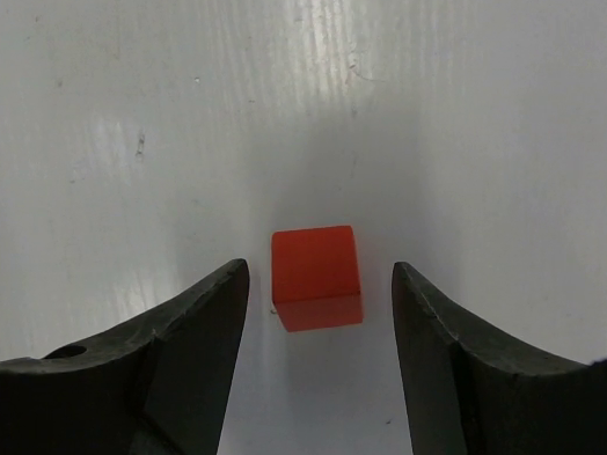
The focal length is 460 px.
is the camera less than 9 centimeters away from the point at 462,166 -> no
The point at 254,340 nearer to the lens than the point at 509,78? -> no
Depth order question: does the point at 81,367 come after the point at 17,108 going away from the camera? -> no
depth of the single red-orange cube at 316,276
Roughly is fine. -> Estimated at 15 centimeters.
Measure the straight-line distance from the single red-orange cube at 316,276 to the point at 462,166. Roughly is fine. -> Somewhere around 6 centimeters.
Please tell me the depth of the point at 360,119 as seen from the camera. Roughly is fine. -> Its depth is about 16 centimeters.
